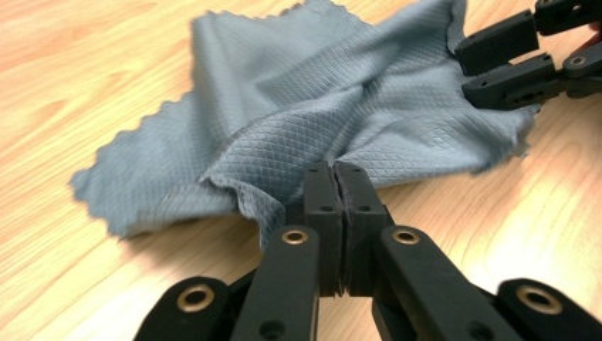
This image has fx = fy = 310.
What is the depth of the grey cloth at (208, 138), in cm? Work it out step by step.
Real size ≈ 22.4 cm
Edge pixels: (73, 185), (452, 55)
Size in the image = √((452 − 73)² + (185 − 55)²) = 401 px
Depth = focal length × real size ÷ size in the image = 310 × 22.4 ÷ 401 = 17.3 cm
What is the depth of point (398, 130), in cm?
15.1
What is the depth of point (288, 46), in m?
0.195
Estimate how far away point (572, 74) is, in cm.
13.6
